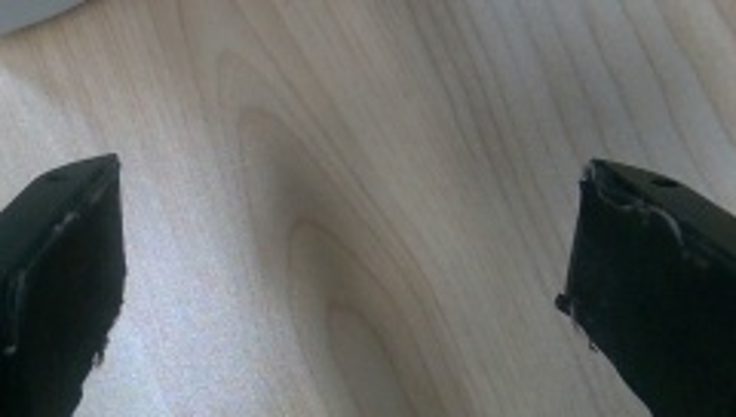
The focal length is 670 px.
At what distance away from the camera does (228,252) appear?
16.0cm

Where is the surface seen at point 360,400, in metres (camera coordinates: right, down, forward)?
(-0.002, 0.045, 0.161)

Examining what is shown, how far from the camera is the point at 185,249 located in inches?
6.27

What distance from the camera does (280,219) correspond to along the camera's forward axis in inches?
6.32

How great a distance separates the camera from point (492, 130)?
164mm

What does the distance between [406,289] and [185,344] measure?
0.055 metres

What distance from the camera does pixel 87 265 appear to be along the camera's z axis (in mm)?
84

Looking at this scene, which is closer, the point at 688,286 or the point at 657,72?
the point at 688,286

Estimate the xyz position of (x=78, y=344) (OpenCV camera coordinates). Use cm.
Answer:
(-3.6, 1.7, 8.0)

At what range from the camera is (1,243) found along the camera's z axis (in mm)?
68

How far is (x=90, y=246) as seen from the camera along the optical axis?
85 mm

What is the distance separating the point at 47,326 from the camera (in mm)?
70

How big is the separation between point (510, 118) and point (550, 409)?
69mm

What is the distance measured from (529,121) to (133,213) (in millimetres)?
98

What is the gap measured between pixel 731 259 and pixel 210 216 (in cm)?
11.3

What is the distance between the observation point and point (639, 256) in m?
0.091

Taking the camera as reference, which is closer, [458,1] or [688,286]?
[688,286]

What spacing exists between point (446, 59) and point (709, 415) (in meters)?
0.104

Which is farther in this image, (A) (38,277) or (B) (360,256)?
(B) (360,256)

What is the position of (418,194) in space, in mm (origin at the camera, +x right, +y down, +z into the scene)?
(11, -3, 163)

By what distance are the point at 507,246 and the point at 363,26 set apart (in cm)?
6.3
